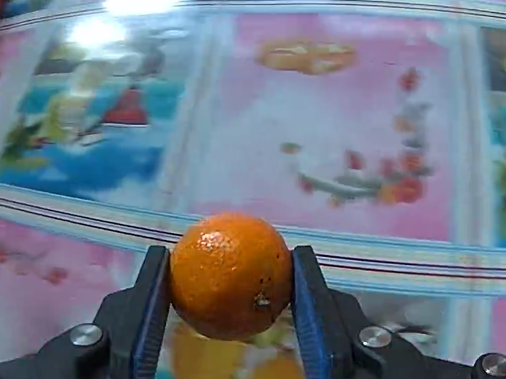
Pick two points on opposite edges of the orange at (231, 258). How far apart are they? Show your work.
True size ≈ 3.5 cm
Edges: (231, 212), (231, 339)
Size in pixels = 339 − 212 = 127 px
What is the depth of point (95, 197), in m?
0.218
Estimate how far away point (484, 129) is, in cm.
17.8
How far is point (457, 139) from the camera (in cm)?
18.0
